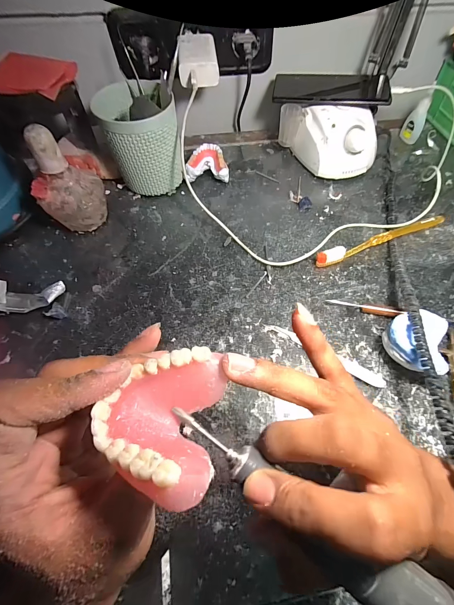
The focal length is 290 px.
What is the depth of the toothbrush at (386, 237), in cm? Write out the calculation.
Edge pixels: (315, 261), (443, 222)
Actual size across the line of sight ≈ 17.3 cm
Size in pixels = √((443 - 315)² + (261 - 222)²) = 134 px
Depth = focal length · actual size / size in pixels = 290 · 17.3 / 134 = 37.4 cm
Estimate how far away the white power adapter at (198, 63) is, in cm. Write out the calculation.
Edge pixels: (199, 33), (199, 88)
Actual size across the line of sight ≈ 7.5 cm
Size in pixels = 88 - 33 = 55 px
Depth = focal length · actual size / size in pixels = 290 · 7.5 / 55 = 39.5 cm
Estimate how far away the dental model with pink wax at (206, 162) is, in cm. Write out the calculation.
Edge pixels: (185, 166), (228, 167)
Actual size across the line of sight ≈ 6.3 cm
Size in pixels = √((228 - 185)² + (167 - 166)²) = 43 px
Depth = focal length · actual size / size in pixels = 290 · 6.3 / 43 = 42.5 cm
